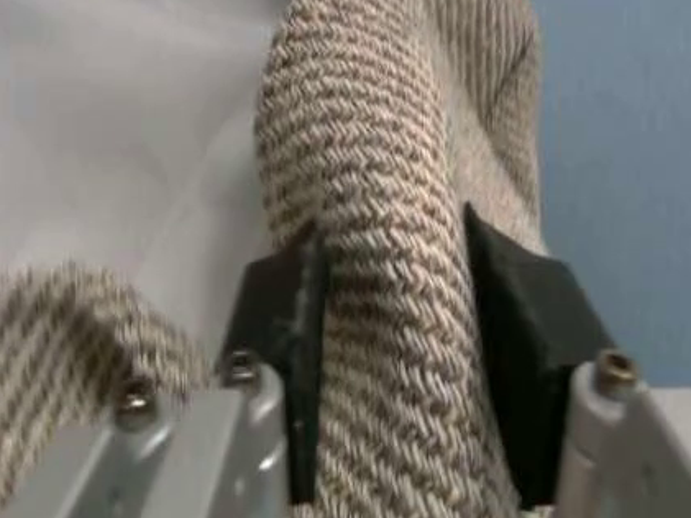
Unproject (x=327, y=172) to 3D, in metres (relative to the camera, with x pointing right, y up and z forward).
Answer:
(-0.005, 0.017, 0.137)

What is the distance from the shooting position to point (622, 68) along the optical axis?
461 mm

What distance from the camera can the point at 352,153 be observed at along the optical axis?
136mm

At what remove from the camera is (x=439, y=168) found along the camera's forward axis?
0.135 metres

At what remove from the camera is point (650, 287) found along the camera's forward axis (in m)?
0.473

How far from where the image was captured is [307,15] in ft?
0.497

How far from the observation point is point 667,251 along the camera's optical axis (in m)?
0.463

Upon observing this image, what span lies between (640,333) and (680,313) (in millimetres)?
34

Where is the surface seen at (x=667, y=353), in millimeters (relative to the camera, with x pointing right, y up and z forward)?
(288, -63, 473)

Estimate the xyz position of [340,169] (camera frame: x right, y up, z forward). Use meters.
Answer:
(-0.001, 0.017, 0.136)

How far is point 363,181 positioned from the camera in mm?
132

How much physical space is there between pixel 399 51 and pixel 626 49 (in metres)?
0.395

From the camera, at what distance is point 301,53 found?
5.85 inches

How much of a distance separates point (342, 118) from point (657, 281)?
0.433 meters

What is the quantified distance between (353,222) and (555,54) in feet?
1.383

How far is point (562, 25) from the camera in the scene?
478 millimetres
